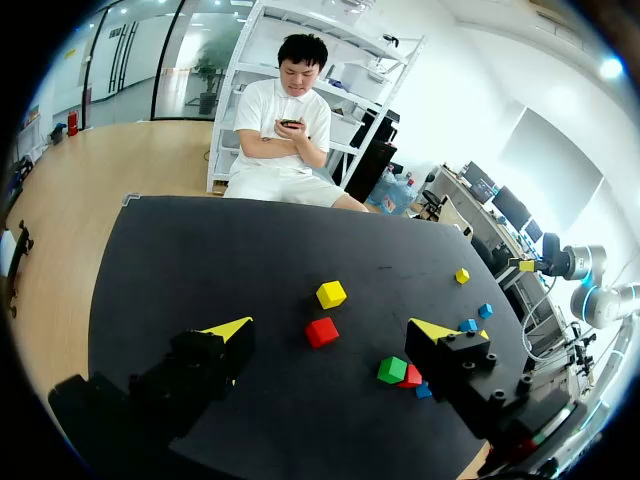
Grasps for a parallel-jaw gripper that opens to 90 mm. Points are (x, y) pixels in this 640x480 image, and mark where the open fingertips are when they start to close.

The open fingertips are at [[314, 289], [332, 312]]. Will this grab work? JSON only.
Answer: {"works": true}

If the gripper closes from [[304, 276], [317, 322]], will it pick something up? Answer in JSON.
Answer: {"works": false, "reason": "misses"}

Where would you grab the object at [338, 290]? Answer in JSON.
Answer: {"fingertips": [[309, 308], [347, 291]]}

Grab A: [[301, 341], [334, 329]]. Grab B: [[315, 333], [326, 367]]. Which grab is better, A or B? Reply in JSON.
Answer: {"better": "A", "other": "finger_hits_object"}

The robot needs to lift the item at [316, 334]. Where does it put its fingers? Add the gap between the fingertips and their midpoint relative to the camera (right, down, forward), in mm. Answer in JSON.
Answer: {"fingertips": [[316, 318], [327, 351]], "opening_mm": 51, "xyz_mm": [-11, 126, 275]}

